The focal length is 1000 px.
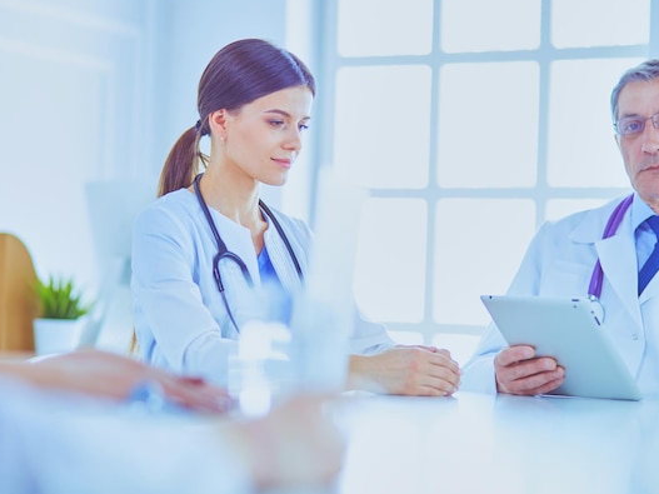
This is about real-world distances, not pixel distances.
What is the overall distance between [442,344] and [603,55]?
1375 mm

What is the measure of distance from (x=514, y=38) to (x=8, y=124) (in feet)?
6.94

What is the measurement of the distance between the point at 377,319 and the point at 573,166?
1.06 m

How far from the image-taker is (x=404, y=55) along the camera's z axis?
4379mm

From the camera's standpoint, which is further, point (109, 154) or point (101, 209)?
point (109, 154)

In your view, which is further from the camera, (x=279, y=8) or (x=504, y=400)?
(x=279, y=8)

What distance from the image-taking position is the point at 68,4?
13.8 ft

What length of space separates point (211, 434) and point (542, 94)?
13.0ft

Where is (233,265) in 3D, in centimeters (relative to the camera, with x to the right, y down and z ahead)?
(-19, 4, 199)

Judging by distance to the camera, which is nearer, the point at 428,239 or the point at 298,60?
the point at 298,60

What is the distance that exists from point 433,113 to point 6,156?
1.78 metres

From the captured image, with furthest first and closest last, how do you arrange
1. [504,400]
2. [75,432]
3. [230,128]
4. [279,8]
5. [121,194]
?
[279,8]
[121,194]
[230,128]
[504,400]
[75,432]

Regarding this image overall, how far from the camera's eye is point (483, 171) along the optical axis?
4.27 metres

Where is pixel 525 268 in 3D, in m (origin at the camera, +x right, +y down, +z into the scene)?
(0.51, 0.05, 2.58)

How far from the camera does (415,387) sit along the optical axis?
1766 millimetres

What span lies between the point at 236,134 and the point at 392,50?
2.43m

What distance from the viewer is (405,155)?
4.38m

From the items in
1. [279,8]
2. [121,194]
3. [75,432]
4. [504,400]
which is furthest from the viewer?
[279,8]

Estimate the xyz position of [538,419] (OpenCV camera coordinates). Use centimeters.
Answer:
(30, 25, 144)

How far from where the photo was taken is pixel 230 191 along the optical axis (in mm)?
2107

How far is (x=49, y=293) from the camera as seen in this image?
381cm

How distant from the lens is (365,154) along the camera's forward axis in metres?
4.44

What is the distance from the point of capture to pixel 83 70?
431 centimetres
